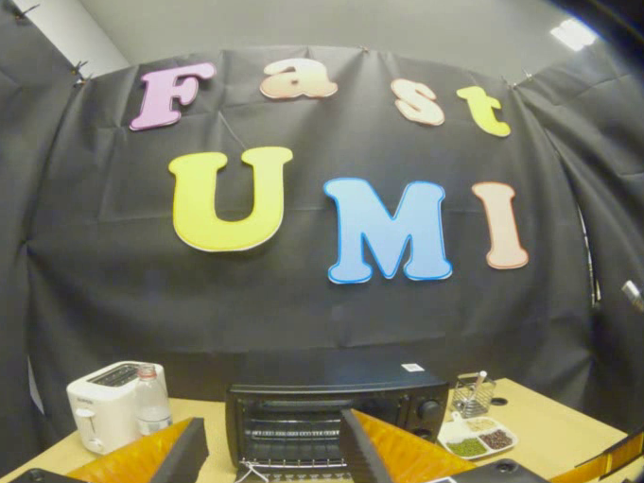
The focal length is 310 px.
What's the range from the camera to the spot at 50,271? 25.3 inches
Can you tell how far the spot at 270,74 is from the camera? 36.7 inches
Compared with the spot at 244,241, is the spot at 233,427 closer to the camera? Yes
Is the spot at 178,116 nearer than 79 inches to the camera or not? Yes
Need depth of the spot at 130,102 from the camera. 33.5 inches
